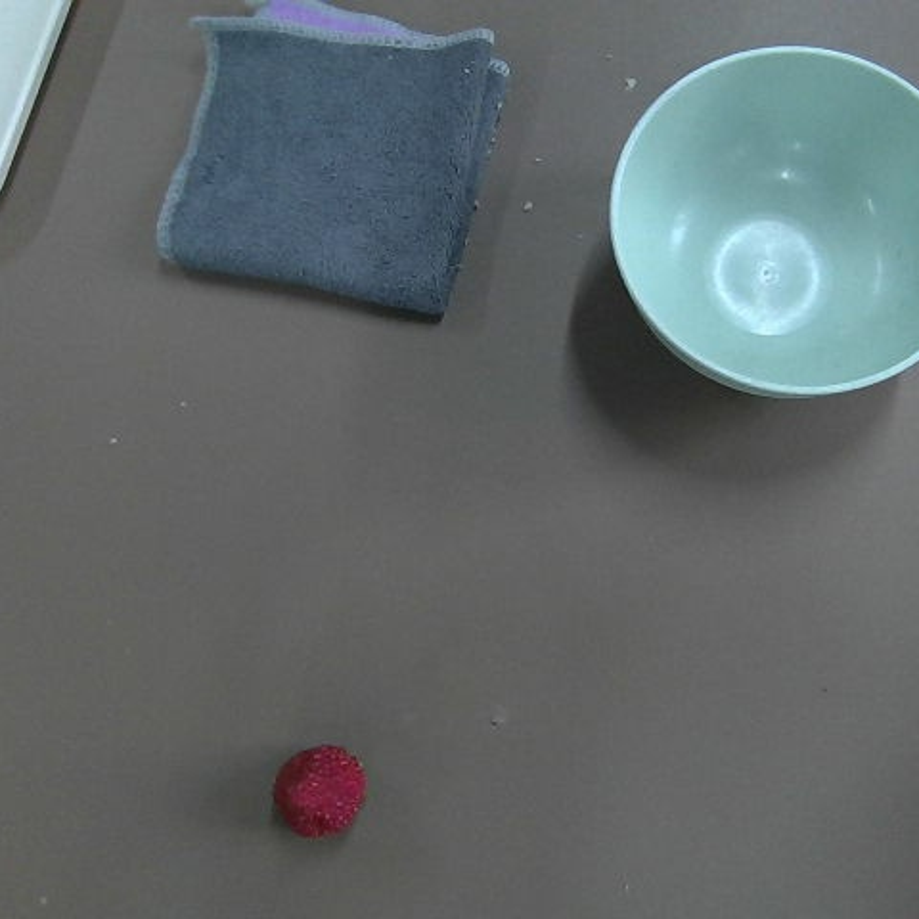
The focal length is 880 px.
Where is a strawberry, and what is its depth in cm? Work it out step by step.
Position in the image: (318, 789)
Edges: (274, 791), (366, 791)
Apparent span = 366 − 274 = 92 px
Actual span ≈ 3.3 cm
Depth = focal length × actual span / apparent span = 880 × 3.3 / 92 = 31.6 cm
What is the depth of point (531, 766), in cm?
33.6
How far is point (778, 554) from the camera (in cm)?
35.0
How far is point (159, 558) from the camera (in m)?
0.353
